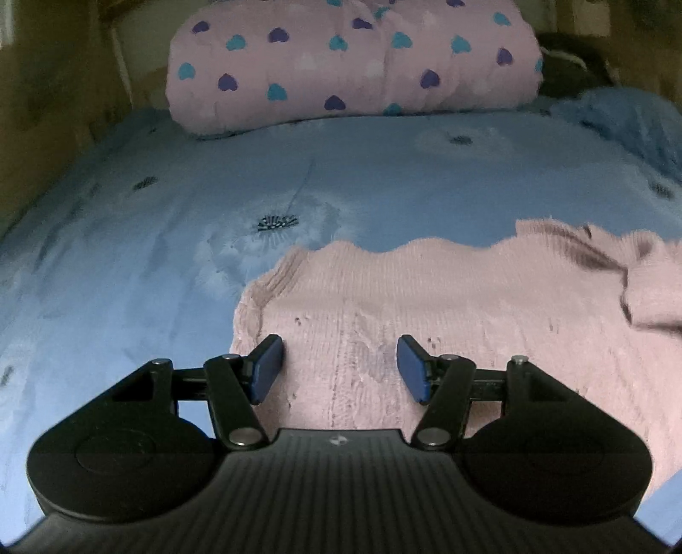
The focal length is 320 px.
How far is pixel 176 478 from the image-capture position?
0.138ft

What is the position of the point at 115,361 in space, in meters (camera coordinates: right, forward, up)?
(-0.201, 0.217, -0.086)

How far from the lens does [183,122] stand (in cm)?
62.7

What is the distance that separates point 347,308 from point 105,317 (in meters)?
0.266

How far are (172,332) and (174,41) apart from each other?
0.709 m

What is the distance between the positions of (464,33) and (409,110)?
0.232m

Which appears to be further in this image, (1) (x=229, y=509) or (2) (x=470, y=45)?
(2) (x=470, y=45)

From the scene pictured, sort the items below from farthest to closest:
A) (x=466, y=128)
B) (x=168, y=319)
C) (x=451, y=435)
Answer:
(x=466, y=128), (x=168, y=319), (x=451, y=435)

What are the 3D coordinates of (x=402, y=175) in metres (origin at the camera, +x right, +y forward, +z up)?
(0.075, 0.376, 0.111)

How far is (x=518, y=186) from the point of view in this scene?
32.8 centimetres

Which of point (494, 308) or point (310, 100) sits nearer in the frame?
point (494, 308)

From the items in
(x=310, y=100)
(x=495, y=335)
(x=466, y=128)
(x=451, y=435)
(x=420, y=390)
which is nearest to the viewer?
(x=451, y=435)

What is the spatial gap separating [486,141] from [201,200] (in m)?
0.440

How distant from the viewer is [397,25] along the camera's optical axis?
1.689 feet

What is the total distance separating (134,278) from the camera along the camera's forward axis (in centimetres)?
29.8

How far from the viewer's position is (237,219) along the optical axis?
35.2 cm

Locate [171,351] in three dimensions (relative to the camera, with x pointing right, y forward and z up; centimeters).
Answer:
(-13.8, 22.1, -7.1)

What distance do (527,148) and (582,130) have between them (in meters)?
0.243

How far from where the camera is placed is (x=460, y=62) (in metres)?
0.537

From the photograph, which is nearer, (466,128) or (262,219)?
(262,219)

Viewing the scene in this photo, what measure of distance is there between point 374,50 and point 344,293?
57.9 cm

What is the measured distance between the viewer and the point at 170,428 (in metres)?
0.055

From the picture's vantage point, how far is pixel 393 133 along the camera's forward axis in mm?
487
